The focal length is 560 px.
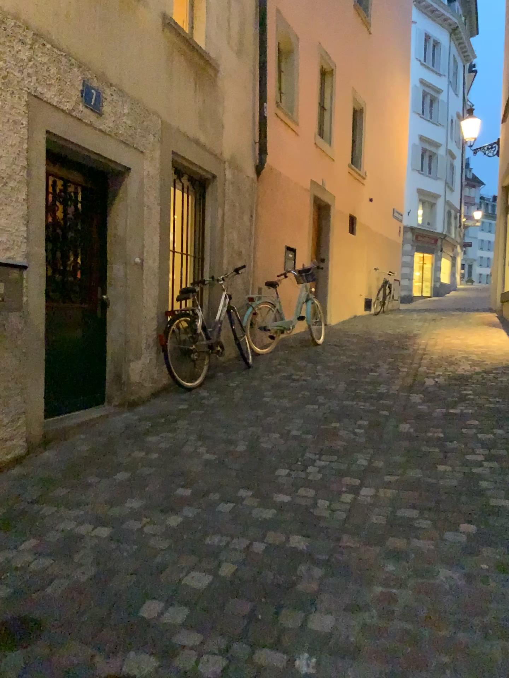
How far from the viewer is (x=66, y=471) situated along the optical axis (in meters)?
3.19

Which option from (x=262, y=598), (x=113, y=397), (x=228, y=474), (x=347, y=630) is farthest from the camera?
(x=113, y=397)

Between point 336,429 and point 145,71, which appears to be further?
point 145,71

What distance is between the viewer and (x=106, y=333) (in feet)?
14.8

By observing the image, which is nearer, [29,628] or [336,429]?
[29,628]

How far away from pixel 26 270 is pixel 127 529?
1.76 metres

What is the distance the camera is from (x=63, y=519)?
2.62 metres

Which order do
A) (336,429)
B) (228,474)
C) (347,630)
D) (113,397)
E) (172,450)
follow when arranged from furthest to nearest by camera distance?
1. (113,397)
2. (336,429)
3. (172,450)
4. (228,474)
5. (347,630)

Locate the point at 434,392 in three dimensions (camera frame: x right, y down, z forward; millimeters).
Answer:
(1510, 504, 4688)

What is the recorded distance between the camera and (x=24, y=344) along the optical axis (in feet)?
11.1

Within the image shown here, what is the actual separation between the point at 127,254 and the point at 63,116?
1.22 metres

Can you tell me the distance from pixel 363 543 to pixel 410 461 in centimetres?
100

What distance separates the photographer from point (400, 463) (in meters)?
3.24

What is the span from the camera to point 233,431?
12.6ft

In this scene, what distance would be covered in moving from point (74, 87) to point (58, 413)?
87.7 inches

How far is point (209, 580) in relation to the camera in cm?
212

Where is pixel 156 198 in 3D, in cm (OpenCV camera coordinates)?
(-82, -113, 478)

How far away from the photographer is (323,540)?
241 centimetres

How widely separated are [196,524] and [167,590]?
19.8 inches

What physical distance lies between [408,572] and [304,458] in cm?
126

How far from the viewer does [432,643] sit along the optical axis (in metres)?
1.75

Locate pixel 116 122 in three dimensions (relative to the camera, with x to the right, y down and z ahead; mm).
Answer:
(-1027, -1577, 4227)
